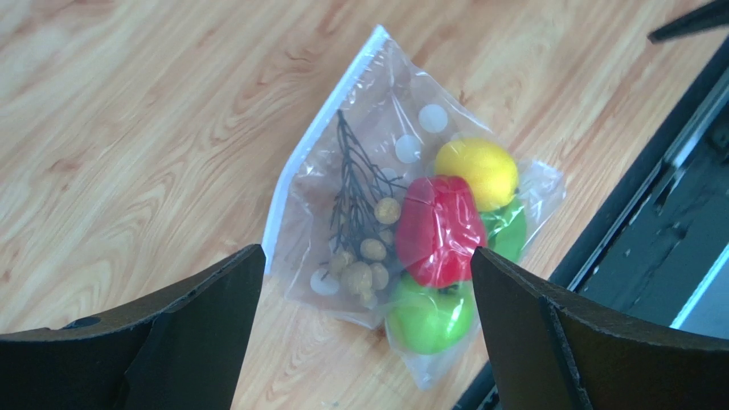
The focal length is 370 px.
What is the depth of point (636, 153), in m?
0.429
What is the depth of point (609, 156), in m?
0.424
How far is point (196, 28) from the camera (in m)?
0.363
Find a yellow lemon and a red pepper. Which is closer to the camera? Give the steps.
Yellow lemon: pixel (471, 158), depth ≈ 33.2 cm
Red pepper: pixel (441, 231), depth ≈ 30.0 cm
Depths: 30.0 < 33.2
Answer: red pepper
